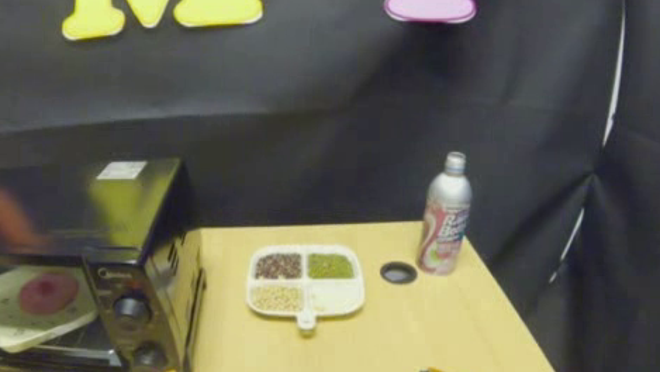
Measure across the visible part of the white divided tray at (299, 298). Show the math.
Real size ≈ 15.5 cm
Edge pixels: (246, 288), (363, 288)
Size in pixels = 363 - 246 = 117 px
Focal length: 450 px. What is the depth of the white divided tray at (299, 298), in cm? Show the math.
Distance = focal length · real size / size in pixels = 450 · 15.5 / 117 = 59.6 cm
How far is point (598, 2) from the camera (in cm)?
62.8
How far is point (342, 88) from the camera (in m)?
0.730
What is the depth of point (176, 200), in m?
0.489
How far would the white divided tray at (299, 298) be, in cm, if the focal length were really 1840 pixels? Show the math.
Distance = focal length · real size / size in pixels = 1840 · 15.5 / 117 = 243.8 cm
